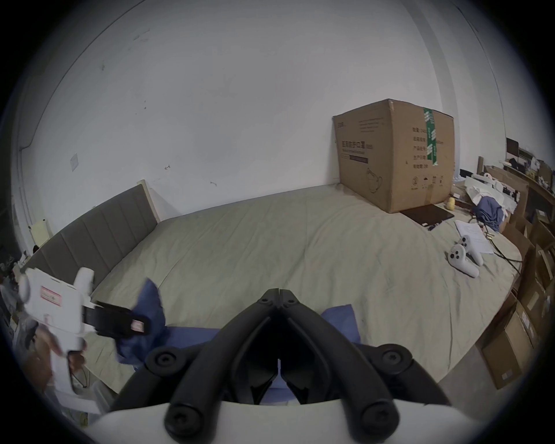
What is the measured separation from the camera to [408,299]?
26.8 centimetres

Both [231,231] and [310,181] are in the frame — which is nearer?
[231,231]

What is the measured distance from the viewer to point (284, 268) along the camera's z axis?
45.6cm

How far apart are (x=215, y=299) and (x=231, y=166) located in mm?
914

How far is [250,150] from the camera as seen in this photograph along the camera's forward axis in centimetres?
103.2

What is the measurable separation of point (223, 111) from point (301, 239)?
0.970 m

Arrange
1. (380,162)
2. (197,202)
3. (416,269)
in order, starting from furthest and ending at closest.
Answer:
(197,202), (380,162), (416,269)

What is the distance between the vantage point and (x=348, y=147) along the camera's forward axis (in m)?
0.885

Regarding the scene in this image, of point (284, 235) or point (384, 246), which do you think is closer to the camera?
point (384, 246)

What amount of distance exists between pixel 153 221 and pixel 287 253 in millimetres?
1166

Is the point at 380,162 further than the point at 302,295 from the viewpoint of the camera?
Yes

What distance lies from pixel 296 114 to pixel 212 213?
2.841ft

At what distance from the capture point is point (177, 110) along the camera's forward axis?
2.769ft

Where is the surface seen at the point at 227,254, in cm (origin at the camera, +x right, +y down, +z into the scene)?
(-18.0, 11.6, 56.6)

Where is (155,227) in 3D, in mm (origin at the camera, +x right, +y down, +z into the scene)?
(-978, 40, 1087)

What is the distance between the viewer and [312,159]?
108.8 cm

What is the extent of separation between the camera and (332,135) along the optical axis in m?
1.018

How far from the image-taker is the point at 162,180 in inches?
41.30

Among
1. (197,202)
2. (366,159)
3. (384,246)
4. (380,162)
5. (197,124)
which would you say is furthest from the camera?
(197,202)

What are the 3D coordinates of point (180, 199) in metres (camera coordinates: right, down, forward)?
(-0.752, -0.175, 1.130)

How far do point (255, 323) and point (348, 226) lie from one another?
59.7 cm

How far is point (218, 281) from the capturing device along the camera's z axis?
1.472 ft

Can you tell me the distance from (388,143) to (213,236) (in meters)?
0.862
